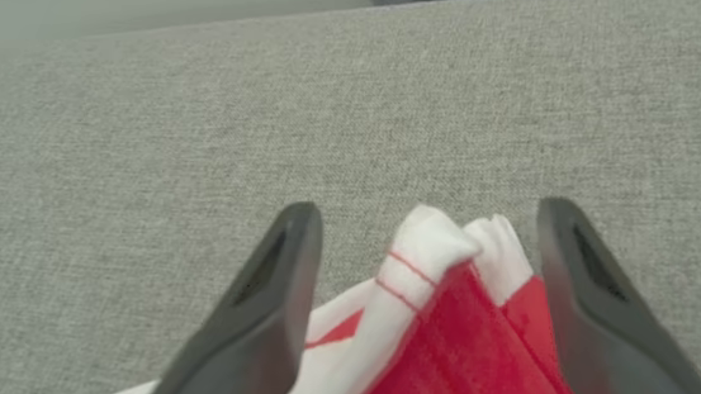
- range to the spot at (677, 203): 0.153 meters
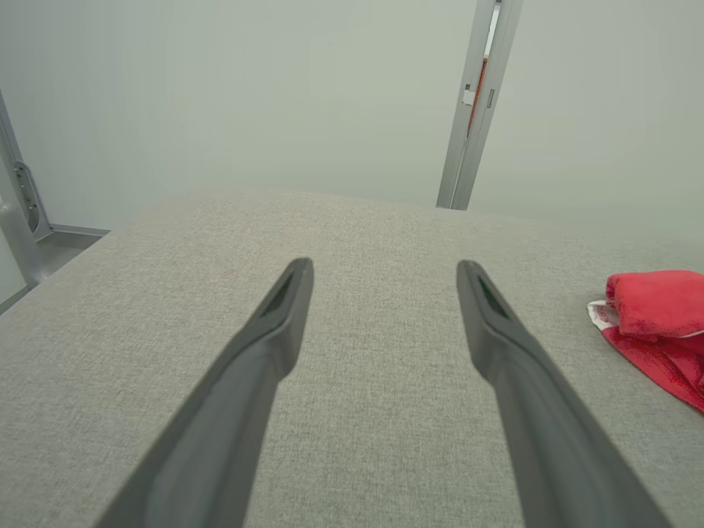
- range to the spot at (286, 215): 0.425 meters
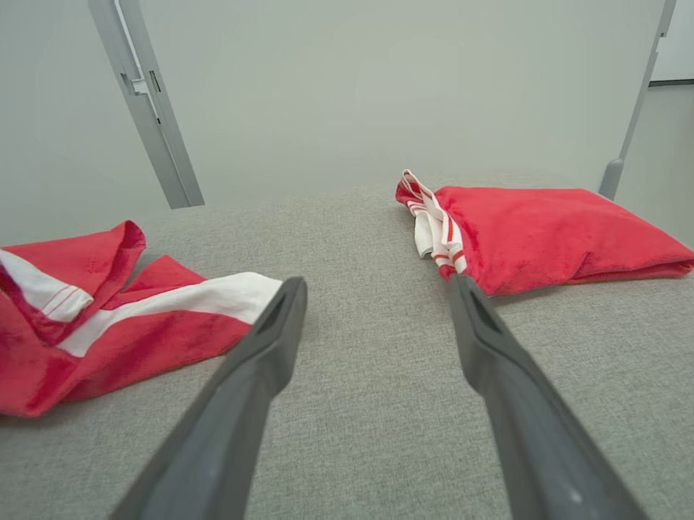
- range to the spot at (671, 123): 2.183 meters
